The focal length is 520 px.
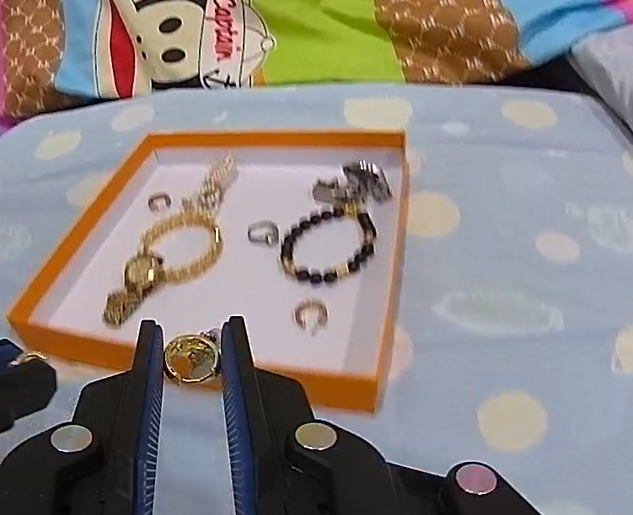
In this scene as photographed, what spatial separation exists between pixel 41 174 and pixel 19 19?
32.4 centimetres

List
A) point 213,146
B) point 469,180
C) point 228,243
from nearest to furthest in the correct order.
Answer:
point 228,243, point 469,180, point 213,146

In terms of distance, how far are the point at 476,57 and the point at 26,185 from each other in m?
0.46

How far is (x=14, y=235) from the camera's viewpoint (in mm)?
365

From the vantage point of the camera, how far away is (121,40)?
0.54m

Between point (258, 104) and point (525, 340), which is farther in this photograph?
point (258, 104)

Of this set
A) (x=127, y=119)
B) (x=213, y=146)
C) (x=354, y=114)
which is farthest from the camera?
(x=127, y=119)

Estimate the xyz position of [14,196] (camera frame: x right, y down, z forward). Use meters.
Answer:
(-0.266, -0.051, 0.406)

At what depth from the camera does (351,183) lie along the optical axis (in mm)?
358

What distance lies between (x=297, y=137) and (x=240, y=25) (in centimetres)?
25.2

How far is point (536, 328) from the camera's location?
0.26 metres

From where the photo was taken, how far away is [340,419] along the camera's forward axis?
0.24 m

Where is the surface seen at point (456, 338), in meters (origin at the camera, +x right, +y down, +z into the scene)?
(0.075, 0.043, 0.267)

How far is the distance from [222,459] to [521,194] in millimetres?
258

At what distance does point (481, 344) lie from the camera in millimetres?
262

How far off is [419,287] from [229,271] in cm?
11.5

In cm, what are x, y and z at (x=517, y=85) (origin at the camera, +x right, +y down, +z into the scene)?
(22.1, -17.2, 50.5)

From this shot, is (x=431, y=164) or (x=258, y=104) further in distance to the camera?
(x=258, y=104)

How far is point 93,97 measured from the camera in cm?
56.7

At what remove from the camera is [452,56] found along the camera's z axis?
1.679 feet

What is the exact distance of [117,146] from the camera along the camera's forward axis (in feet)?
1.47

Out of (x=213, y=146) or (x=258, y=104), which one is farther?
(x=258, y=104)

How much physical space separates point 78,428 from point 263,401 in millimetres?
33
